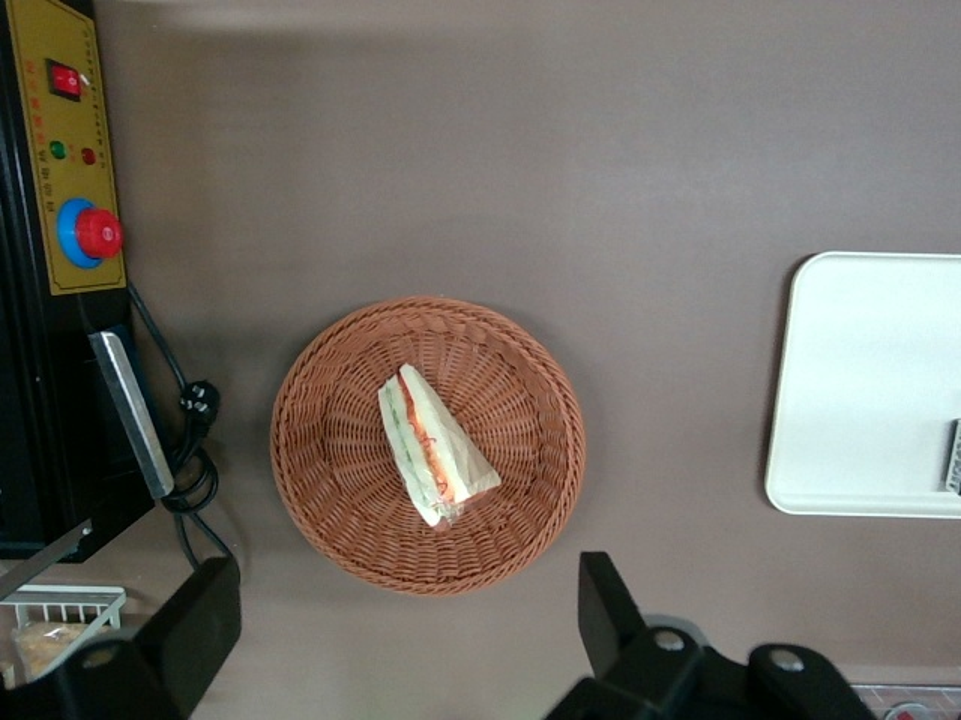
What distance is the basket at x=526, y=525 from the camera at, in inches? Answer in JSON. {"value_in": 22.8}
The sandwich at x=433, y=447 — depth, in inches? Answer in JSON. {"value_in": 19.6}
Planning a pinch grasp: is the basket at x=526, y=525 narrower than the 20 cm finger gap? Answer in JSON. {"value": false}
